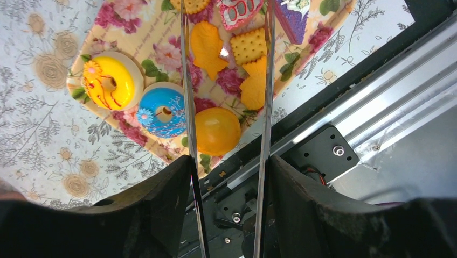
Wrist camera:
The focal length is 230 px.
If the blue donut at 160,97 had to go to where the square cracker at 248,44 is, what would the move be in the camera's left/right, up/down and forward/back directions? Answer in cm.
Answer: right by 9.8, up by 5.8, back by 0.4
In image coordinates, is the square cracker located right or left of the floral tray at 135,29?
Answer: right
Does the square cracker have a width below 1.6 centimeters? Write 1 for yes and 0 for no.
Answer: 0
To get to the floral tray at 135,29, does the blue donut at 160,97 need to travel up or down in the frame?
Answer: up
